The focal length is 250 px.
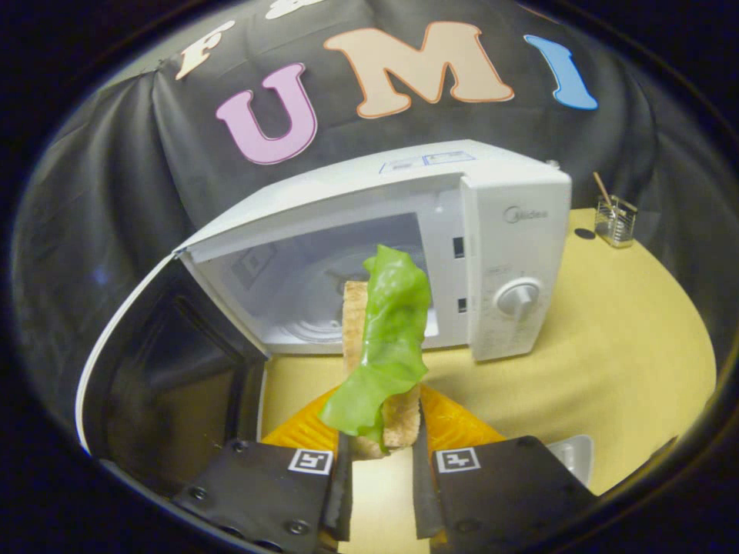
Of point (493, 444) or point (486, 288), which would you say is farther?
point (486, 288)

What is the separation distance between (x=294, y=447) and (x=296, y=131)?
0.616 metres

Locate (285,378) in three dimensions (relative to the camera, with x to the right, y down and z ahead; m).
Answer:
(-0.135, 0.180, 0.343)

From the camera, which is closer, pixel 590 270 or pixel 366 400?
pixel 366 400

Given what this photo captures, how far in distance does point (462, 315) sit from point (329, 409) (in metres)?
0.216

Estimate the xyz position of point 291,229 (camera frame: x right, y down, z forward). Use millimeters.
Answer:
(-70, -48, 208)

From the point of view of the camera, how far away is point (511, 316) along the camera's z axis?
205 millimetres

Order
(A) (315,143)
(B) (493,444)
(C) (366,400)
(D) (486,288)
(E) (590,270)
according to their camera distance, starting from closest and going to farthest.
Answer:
1. (B) (493,444)
2. (C) (366,400)
3. (D) (486,288)
4. (E) (590,270)
5. (A) (315,143)

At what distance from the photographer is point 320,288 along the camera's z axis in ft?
1.089

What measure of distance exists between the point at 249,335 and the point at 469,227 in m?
0.331

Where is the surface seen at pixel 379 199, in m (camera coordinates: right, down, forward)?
(0.007, -0.069, 0.183)

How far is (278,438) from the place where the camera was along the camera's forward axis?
75mm

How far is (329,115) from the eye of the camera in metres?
0.426

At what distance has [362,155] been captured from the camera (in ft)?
1.611

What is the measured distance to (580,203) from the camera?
44.7cm

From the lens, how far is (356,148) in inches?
18.87

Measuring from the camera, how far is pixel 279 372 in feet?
1.161

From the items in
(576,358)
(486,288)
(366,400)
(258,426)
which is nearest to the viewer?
(366,400)

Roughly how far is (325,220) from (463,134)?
1.427 ft

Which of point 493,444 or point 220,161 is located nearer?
point 493,444

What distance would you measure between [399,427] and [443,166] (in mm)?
209

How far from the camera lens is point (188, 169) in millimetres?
498

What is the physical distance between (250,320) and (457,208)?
0.307 metres
